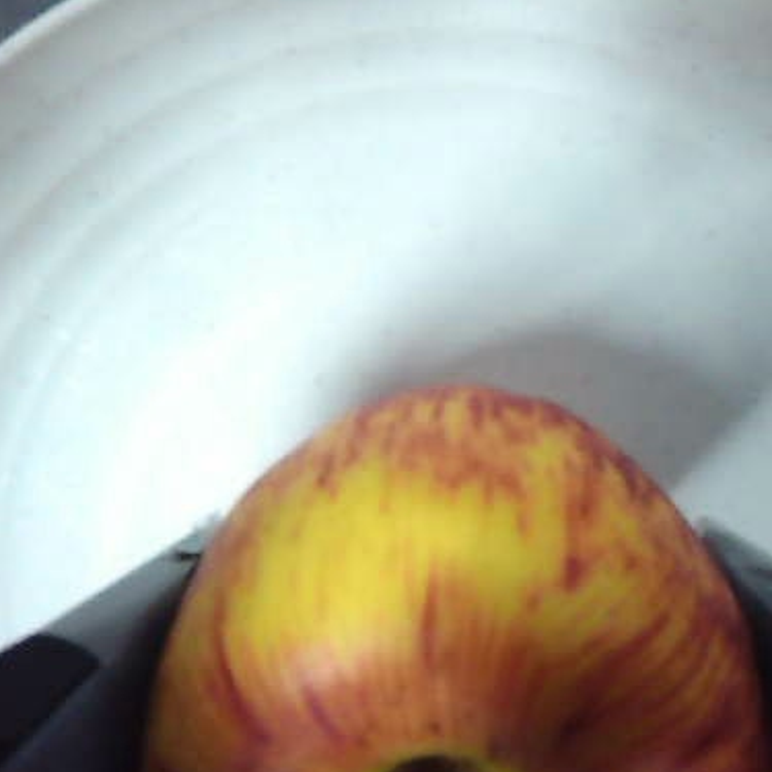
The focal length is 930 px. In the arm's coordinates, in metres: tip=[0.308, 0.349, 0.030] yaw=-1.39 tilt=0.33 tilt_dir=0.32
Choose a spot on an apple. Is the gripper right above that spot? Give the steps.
Apple: at (455, 705)
Spot straight below the gripper: (460, 549)
Gap right in the picture ≈ 0.002 m
Gap up in the picture ≈ 0.000 m
Picture right, in the arm's axes = (cos(yaw), sin(yaw)) = (cos(-1.39), sin(-1.39)) = (0.180, -0.984)
Picture up, in the arm's axes = (-sin(yaw), cos(yaw)) = (0.984, 0.180)
Move = gap right · picture right + gap up · picture up = 0.002 · (0.180, -0.984) + 0.000 · (0.984, 0.180) = (0.000, -0.002) m
Target = tip + move = (0.308, 0.349) + (0.000, -0.002) = (0.308, 0.347) m
Distance to move = √(0.000² + (-0.002)²) = 0.002 m
Lined up (within 0.02 m)? 0.002 < 0.02, so yes
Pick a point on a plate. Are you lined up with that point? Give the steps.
Plate: at (200, 188)
Spot straight below the gripper: (460, 549)
Gap right in the picture ≈ -0.038 m
Gap up in the picture ≈ 0.052 m
Picture right, in the arm's axes = (cos(yaw), sin(yaw)) = (cos(-1.39), sin(-1.39)) = (0.180, -0.984)
Picture up, in the arm's axes = (-sin(yaw), cos(yaw)) = (0.984, 0.180)
Move = gap right · picture right + gap up · picture up = -0.038 · (0.180, -0.984) + 0.052 · (0.984, 0.180) = (0.044, 0.047) m
Target = tip + move = (0.308, 0.349) + (0.044, 0.047) = (0.352, 0.396) m
Distance to move = √(0.044² + 0.047²) = 0.064 m
Lined up (within 0.02 m)? 0.064 ≥ 0.02, so no
